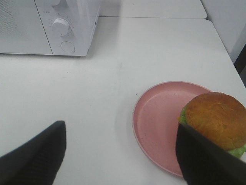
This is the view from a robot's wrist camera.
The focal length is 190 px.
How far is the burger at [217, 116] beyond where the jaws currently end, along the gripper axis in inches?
5.7
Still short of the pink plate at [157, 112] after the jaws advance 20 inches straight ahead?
No
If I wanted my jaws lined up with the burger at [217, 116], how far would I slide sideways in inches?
right 5.6
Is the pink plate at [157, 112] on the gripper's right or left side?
right
